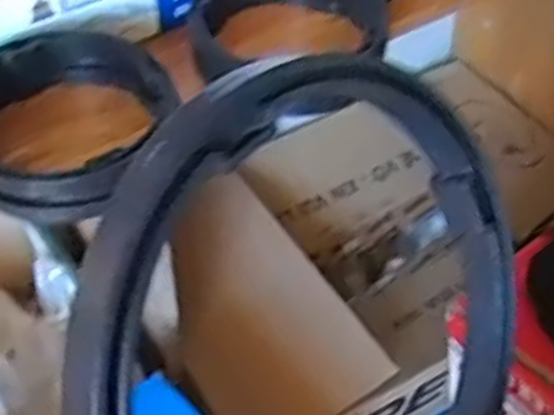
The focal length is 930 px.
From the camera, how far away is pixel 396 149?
1.015 metres

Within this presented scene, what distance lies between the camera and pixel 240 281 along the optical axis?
798 mm

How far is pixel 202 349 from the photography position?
0.794 metres

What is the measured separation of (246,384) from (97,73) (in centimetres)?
31.9

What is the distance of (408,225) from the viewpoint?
99.9cm

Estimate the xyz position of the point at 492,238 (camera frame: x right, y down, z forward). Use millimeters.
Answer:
(57, 8, 244)

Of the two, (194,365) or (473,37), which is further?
(473,37)

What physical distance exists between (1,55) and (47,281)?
11.12 inches

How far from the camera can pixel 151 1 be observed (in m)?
0.636

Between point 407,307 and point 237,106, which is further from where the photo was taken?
point 407,307

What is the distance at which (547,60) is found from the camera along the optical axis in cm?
96.2

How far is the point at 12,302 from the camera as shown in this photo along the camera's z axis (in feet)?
2.748

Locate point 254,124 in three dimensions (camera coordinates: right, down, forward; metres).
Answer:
(-0.005, -0.017, 0.189)

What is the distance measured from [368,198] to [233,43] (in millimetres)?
319

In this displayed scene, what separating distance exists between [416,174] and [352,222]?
103mm

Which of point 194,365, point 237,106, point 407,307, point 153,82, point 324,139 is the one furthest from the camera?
point 324,139

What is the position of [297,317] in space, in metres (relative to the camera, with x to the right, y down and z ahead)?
(0.017, 0.094, 0.797)

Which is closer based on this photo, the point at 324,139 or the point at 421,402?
the point at 421,402

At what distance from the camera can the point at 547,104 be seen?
0.986 metres

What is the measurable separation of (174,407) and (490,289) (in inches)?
17.67

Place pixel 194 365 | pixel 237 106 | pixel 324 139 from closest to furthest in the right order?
pixel 237 106
pixel 194 365
pixel 324 139

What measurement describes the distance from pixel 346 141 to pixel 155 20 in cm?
40.0

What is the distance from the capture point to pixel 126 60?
567mm
